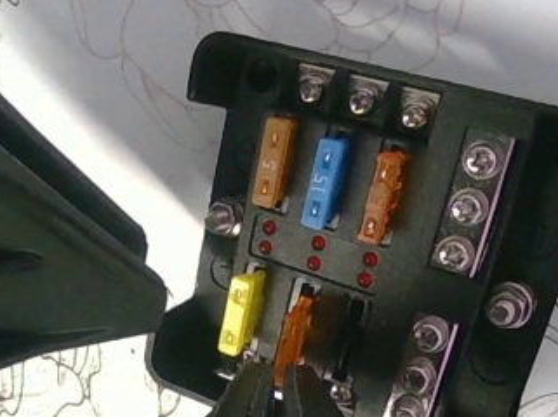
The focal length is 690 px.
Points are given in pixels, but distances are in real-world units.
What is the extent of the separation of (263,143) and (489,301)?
0.060 meters

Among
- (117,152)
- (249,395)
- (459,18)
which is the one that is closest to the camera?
(249,395)

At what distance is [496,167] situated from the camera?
0.136 meters

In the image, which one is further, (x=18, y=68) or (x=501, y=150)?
(x=18, y=68)

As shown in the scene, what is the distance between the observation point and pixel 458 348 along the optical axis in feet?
0.471

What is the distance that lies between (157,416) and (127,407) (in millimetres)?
11

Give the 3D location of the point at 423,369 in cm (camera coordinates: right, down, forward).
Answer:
(3.1, 3.5, 14.5)

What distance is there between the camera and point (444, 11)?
0.538 feet

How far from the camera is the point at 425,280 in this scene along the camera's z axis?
0.145 m

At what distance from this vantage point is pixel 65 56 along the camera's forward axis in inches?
8.20

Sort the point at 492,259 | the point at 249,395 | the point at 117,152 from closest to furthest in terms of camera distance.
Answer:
the point at 249,395
the point at 492,259
the point at 117,152

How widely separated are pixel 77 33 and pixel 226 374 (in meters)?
0.109

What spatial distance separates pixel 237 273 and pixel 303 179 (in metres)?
0.028

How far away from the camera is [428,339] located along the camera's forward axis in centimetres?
14.4

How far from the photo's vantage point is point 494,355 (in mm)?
146

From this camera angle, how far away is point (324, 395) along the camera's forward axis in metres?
0.116

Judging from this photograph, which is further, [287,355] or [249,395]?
[287,355]

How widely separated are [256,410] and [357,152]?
0.062 m

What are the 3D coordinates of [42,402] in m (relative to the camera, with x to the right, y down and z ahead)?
(-0.081, 0.067, 0.229)

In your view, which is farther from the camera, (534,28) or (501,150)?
(534,28)

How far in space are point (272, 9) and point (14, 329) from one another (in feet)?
0.330

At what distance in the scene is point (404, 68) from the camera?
0.169 meters

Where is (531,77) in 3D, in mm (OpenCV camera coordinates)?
(57, -29, 157)
